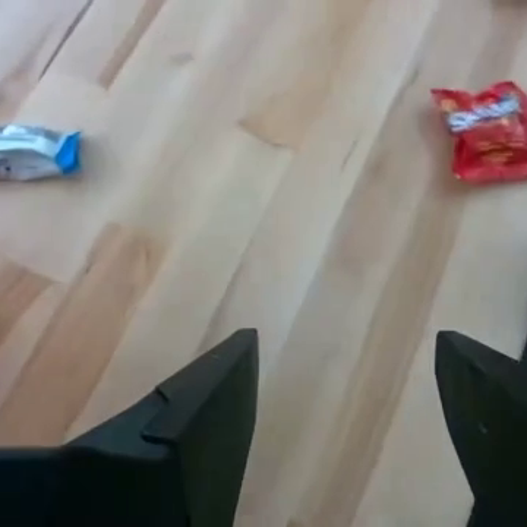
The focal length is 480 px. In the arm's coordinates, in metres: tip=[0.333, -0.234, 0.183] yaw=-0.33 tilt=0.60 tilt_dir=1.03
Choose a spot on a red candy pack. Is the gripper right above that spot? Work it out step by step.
Red candy pack: at (495, 123)
Spot straight below the gripper: (280, 371)
Gap right in the picture ≈ 0.139 m
Gap up in the picture ≈ 0.161 m
Picture right, in the arm's axes = (cos(yaw), sin(yaw)) = (cos(-0.33), sin(-0.33)) = (0.946, -0.324)
Picture up, in the arm's axes = (-sin(yaw), cos(yaw)) = (0.324, 0.946)
Move = gap right × picture right + gap up × picture up = 0.139 × (0.946, -0.324) + 0.161 × (0.324, 0.946) = (0.184, 0.107) m
New position = tip + move = (0.333, -0.234) + (0.184, 0.107) = (0.517, -0.127) m
Length of the move = √(0.184² + 0.107²) = 0.213 m
Lined up (within 0.02 m)? 0.213 ≥ 0.02, so no
